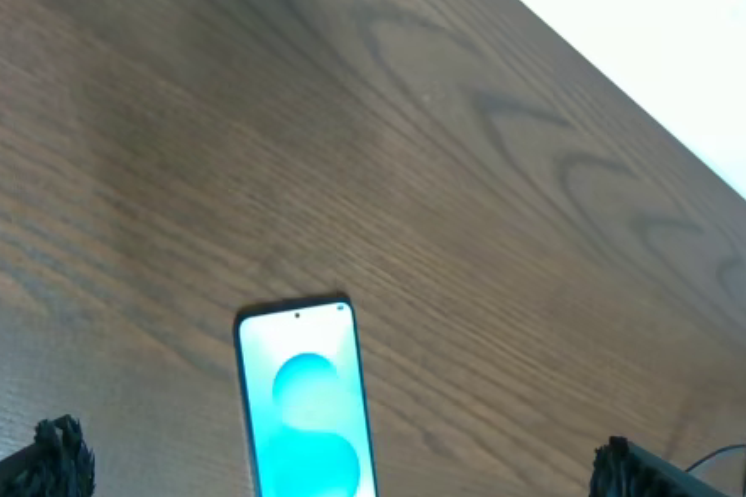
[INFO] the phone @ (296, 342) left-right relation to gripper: left
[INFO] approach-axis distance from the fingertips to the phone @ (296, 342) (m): 0.202
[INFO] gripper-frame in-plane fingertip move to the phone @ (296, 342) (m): 0.026 left and 0.104 down
